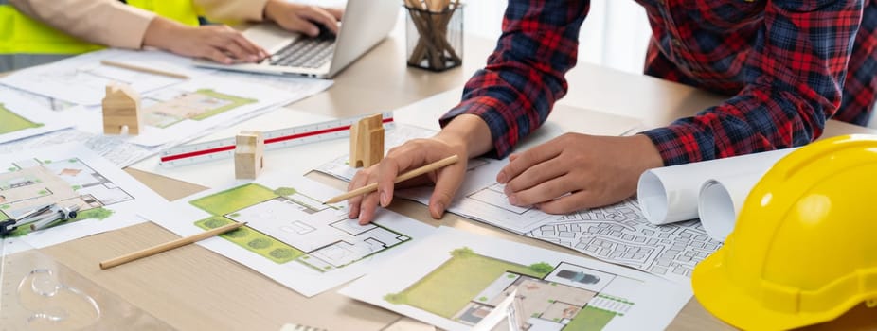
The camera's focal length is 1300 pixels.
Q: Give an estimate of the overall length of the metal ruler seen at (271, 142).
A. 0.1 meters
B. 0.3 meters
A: B. 0.3 meters
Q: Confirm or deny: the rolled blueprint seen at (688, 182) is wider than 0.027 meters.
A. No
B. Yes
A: B. Yes
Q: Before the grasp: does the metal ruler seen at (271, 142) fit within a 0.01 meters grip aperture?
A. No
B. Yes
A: A. No
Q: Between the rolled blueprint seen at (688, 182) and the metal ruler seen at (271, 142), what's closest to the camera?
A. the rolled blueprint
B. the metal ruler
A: A. the rolled blueprint
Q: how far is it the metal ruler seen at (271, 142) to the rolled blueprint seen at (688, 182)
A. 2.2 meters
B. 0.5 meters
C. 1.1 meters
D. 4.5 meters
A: B. 0.5 meters
